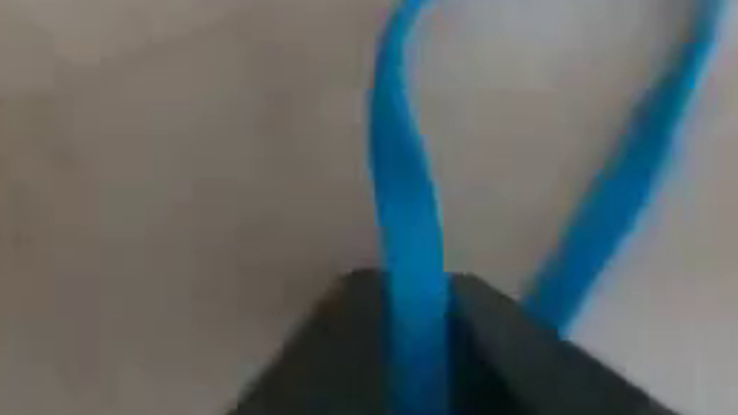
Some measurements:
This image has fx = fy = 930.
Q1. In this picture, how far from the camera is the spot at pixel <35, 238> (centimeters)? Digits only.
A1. 10.8

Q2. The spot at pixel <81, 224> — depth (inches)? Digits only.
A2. 4.2

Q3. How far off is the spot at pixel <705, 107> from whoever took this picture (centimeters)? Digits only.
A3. 10.8

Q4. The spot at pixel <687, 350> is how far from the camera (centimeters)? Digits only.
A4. 11.7

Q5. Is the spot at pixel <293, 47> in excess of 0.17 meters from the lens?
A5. no

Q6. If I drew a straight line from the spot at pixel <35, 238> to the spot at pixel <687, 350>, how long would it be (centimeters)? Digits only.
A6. 8.0

